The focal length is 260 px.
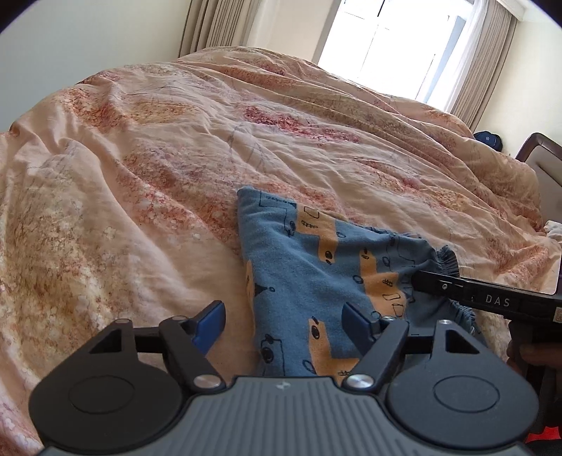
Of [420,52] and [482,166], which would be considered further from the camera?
[420,52]

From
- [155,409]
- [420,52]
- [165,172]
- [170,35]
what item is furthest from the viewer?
[420,52]

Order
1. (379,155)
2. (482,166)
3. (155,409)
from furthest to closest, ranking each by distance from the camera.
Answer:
(482,166), (379,155), (155,409)

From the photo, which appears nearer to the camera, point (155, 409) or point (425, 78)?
point (155, 409)

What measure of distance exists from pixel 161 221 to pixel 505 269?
1.742ft

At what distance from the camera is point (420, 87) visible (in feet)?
8.543

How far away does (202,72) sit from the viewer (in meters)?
0.587

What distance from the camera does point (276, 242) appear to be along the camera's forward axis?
189 millimetres

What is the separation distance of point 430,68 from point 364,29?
0.976 meters

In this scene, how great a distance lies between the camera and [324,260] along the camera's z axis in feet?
0.703

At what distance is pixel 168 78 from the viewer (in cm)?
45.6

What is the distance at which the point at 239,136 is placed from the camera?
348mm

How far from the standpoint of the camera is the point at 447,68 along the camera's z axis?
6.078 ft

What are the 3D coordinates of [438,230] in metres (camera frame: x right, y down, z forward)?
(0.225, -0.018, 0.335)

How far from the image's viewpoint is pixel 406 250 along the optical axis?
0.234 m

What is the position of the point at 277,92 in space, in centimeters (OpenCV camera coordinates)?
(-1.9, -42.9, 65.7)

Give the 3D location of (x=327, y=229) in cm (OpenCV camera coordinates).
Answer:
(3.9, -1.2, 23.0)

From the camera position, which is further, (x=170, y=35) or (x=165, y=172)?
(x=170, y=35)

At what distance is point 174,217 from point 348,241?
15.4 centimetres

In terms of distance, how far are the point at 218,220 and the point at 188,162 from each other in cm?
9.3

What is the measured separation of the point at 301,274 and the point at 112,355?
0.451 feet

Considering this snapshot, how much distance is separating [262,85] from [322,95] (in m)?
0.180

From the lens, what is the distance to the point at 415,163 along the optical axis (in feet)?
1.707
